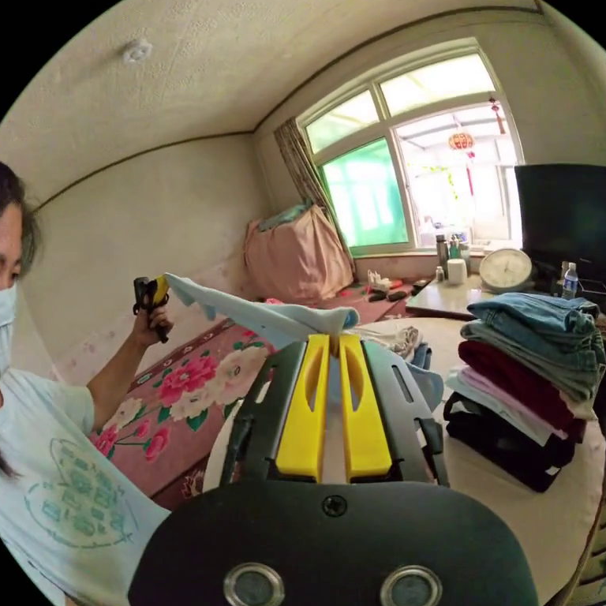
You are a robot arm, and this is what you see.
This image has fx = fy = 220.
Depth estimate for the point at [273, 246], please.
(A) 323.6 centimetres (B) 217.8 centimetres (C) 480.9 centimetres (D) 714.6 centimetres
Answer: (B)
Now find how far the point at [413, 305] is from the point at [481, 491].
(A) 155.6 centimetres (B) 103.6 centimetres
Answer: (B)
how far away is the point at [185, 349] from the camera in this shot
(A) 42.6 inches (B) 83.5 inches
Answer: (B)
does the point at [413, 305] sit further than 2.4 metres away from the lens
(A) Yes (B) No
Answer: (B)
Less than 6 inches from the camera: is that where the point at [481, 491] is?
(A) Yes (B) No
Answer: (B)
